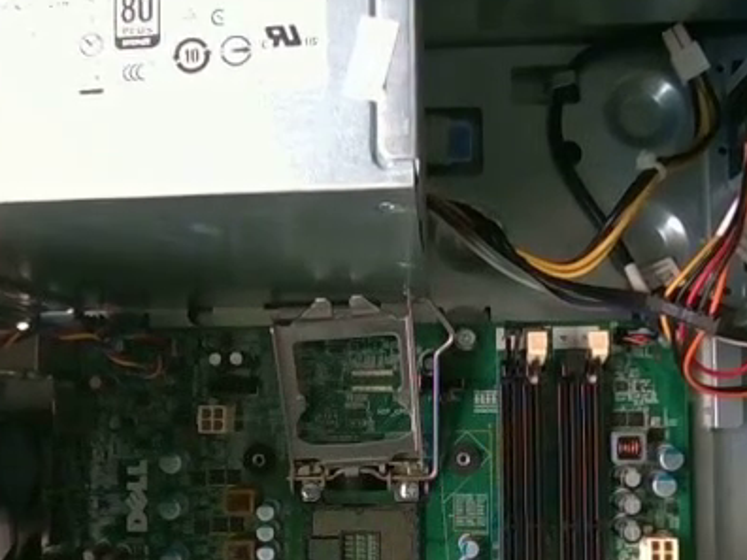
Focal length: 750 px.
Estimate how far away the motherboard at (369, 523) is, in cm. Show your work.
Real size ~ 23.3 cm
Endpoints: (55, 536), (688, 511)
Apparent size = sqrt((688 - 55)**2 + (536 - 511)**2) = 633 px
Depth = focal length * real size / apparent size = 750 * 23.3 / 633 = 27.6 cm
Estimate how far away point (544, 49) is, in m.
0.285
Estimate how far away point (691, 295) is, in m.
0.233
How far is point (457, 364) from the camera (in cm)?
27.4
